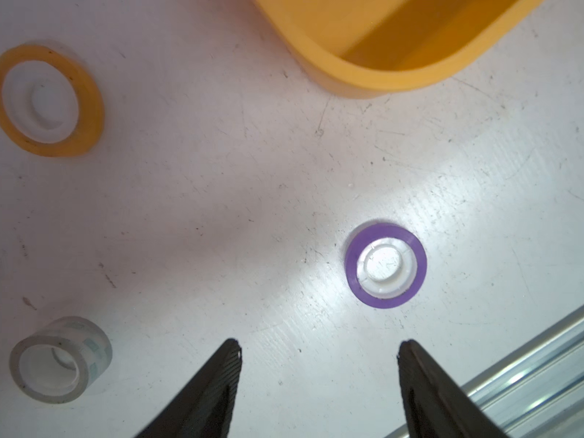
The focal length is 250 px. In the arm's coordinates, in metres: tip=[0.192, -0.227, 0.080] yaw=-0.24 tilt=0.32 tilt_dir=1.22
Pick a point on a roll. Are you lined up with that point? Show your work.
Roll: at (75, 339)
Going straight down, the gripper lands at: (313, 279)
Gap right in the image ≈ -0.149 m
Gap up in the image ≈ -0.029 m
Image right, in the arm's axes = (cos(yaw), sin(yaw)) = (cos(-0.24), sin(-0.24)) = (0.971, -0.238)
Image up, in the arm's axes = (-sin(yaw), cos(yaw)) = (0.238, 0.971)
Move = gap right × image right + gap up × image up = -0.149 × (0.971, -0.238) + (-0.029) × (0.238, 0.971) = (-0.152, 0.007) m
Goal = tip + move = (0.192, -0.227) + (-0.152, 0.007) = (0.040, -0.220) m
Length of the move = √((-0.152)² + 0.007²) = 0.152 m
Lined up (within 0.02 m)? 0.152 ≥ 0.02, so no
